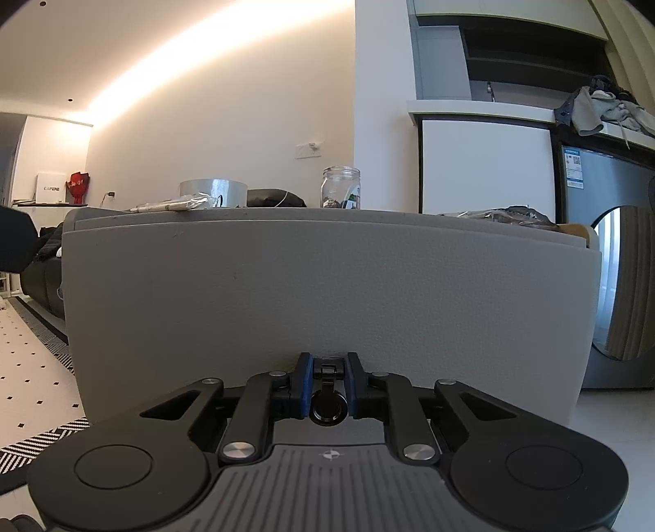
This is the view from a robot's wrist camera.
**Looking at this photo, is pixel (355, 224) or pixel (308, 59) farther from where the picture was taken?**
Pixel (308, 59)

**What's the camera depth reading for pixel (545, 152)? [millimeters]**
737 millimeters

**Is it more than 5000 millimeters from the camera to pixel (77, 176)?**
No

**Find the distance between pixel (366, 192) and pixel (277, 76). [millimeters]**
1341 millimeters

